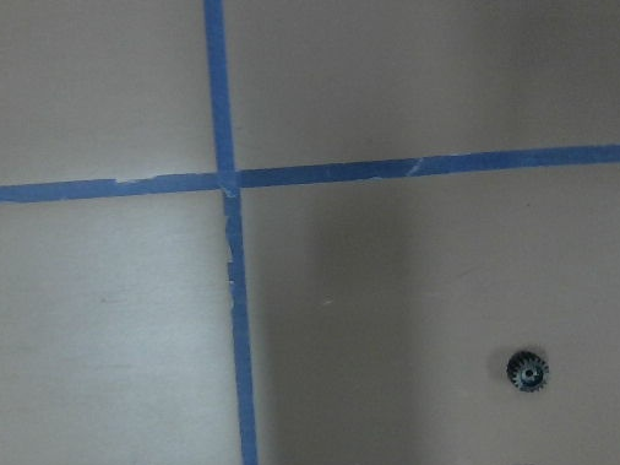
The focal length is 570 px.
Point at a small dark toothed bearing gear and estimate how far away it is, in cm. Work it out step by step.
Pixel: (527, 369)
Edge pixels: (507, 371), (548, 371)
Size in the image = 548 − 507 = 41 px
Actual size ≈ 2.4 cm
Distance from the camera = focal length × actual size / size in the image = 570 × 2.4 / 41 = 33.4 cm
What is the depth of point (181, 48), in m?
0.30
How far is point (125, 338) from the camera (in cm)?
33.9
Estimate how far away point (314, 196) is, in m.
0.32
